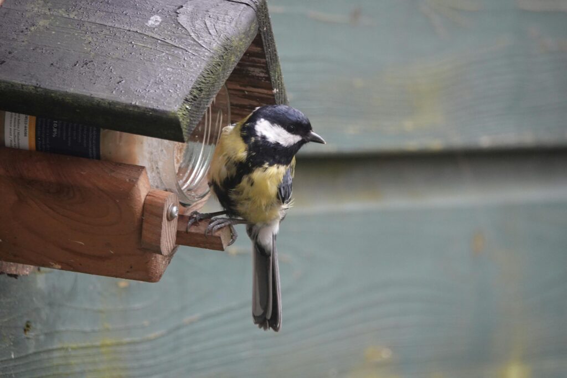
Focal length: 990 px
Would the great tit bird go between two walls 2 cm apart?
no
